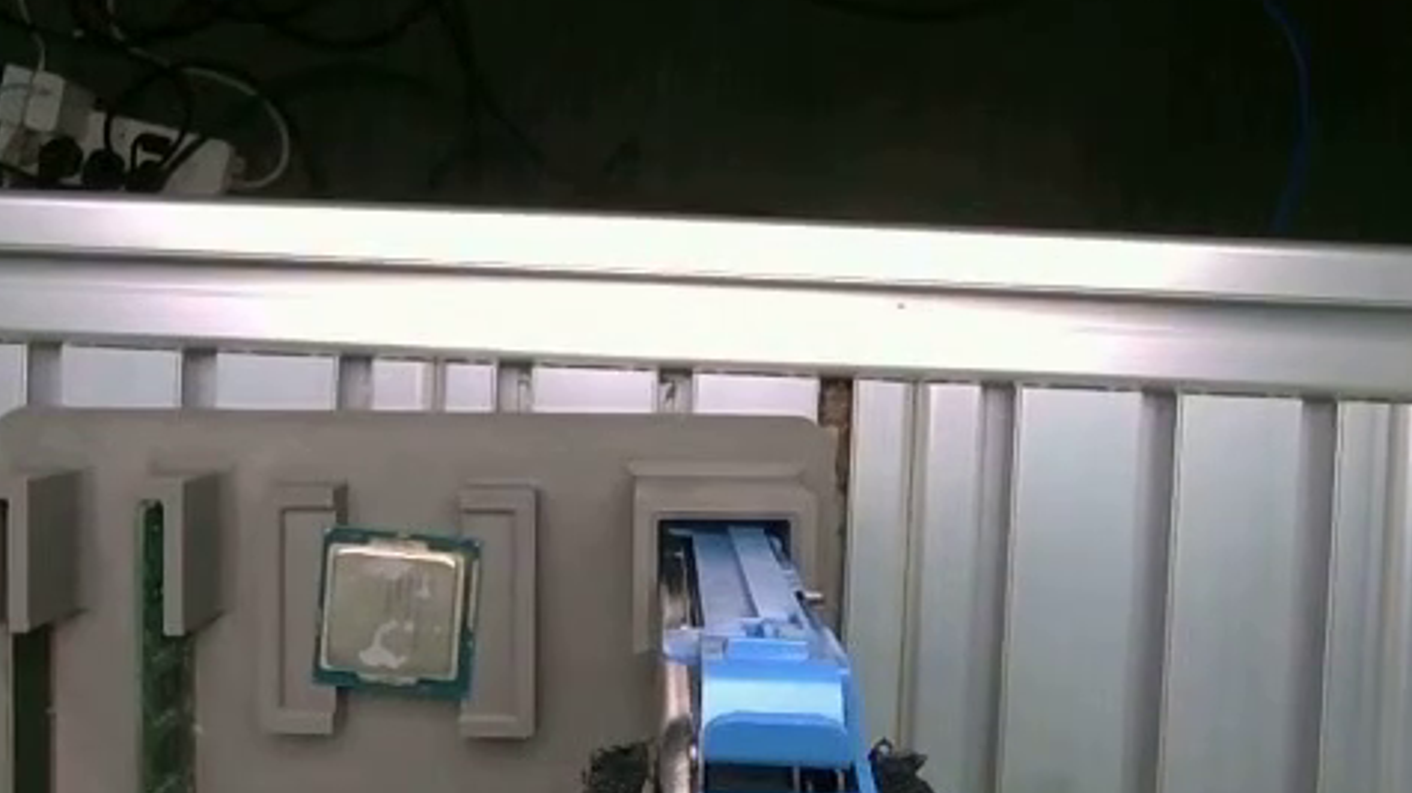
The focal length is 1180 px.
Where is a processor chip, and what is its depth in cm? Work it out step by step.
Position in the image: (396, 592)
Opposite edges: (390, 685), (403, 534)
Size in the image = √((403 − 390)² + (685 − 534)²) = 152 px
Physical size ≈ 3.5 cm
Depth = focal length × physical size ÷ size in the image = 1180 × 3.5 ÷ 152 = 27.2 cm
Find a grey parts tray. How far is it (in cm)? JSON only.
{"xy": [331, 791], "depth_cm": 28.4}
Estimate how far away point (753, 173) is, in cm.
110.3
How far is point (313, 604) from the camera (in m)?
0.275
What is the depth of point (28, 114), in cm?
108.1
